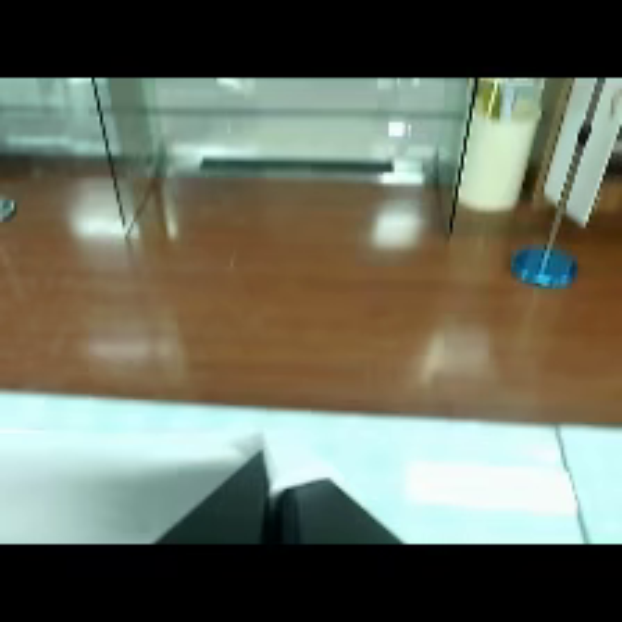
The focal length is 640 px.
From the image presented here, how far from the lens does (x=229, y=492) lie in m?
0.158
